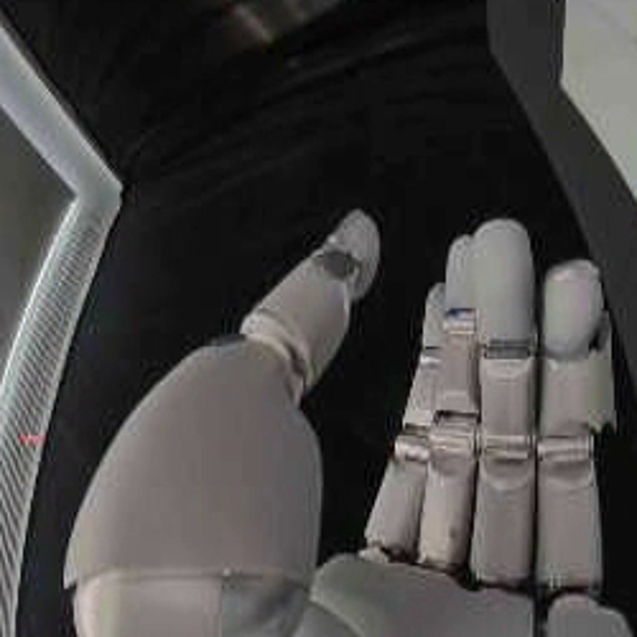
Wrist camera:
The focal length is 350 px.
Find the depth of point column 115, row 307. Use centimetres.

roughly 127.9 cm

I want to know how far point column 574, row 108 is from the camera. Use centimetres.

roughly 31.7 cm

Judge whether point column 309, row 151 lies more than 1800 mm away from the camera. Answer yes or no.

no

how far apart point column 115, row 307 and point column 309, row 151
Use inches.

roughly 35.5 in

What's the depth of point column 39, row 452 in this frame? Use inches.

roughly 45.2 in

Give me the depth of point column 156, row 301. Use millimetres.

roughly 1148 mm

